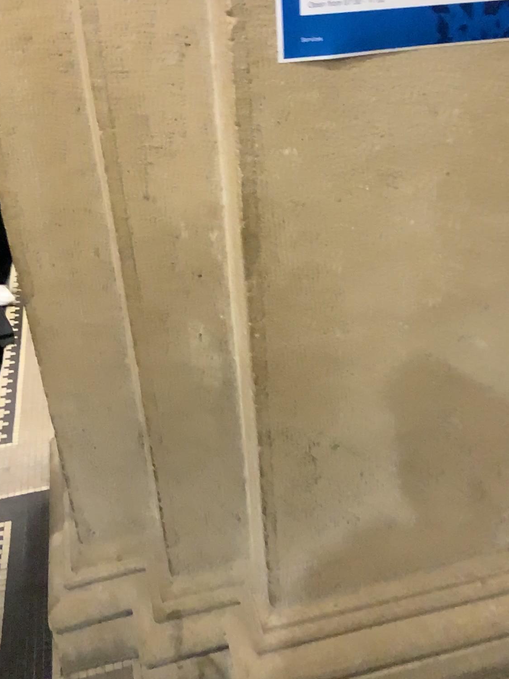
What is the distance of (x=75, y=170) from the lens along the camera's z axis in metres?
1.27

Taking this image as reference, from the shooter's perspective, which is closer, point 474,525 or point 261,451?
point 261,451

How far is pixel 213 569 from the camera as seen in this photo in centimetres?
153

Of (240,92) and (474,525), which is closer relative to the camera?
(240,92)

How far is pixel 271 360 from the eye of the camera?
118 centimetres

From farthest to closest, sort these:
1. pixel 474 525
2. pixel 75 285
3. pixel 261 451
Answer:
pixel 474 525 → pixel 75 285 → pixel 261 451

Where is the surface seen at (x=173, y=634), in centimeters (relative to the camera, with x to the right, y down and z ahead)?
(-17, 62, 151)

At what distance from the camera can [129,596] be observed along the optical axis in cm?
162

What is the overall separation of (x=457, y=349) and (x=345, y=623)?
0.62m

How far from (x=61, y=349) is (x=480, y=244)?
0.79 meters

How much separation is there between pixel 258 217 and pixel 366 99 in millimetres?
227

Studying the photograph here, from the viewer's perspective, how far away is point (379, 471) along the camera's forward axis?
135 cm

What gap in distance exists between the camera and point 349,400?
4.13 ft

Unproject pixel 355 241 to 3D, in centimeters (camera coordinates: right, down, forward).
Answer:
(16, -15, 113)

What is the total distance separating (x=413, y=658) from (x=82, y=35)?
1323mm

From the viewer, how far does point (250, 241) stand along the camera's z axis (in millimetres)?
1097

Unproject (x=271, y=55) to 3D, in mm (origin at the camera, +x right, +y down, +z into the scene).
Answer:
(23, -379, 969)

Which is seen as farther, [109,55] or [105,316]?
[105,316]

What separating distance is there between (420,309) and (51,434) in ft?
4.02

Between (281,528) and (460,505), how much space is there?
379 mm

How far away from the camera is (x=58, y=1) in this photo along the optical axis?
3.75 feet

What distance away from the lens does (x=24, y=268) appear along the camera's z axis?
4.34ft

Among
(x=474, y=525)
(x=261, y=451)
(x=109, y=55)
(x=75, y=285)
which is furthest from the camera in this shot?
(x=474, y=525)
